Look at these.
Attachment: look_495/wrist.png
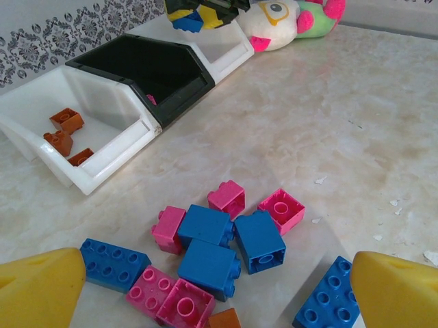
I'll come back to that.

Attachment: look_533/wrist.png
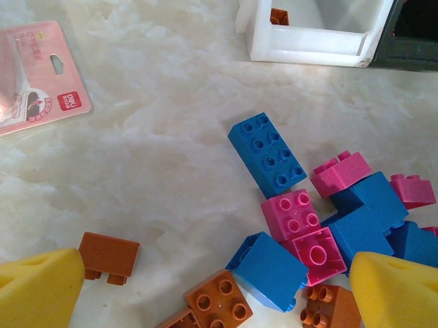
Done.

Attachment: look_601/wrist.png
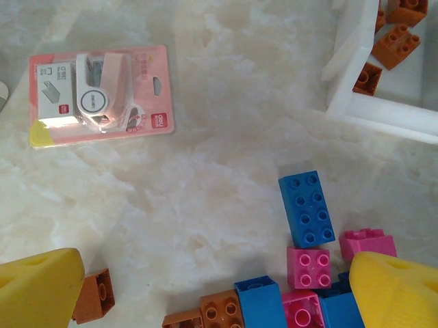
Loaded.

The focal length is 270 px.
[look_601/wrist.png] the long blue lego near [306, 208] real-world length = 6.4 cm.
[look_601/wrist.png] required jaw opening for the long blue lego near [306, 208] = 3.5 cm.
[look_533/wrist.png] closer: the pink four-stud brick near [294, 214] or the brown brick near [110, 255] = The brown brick.
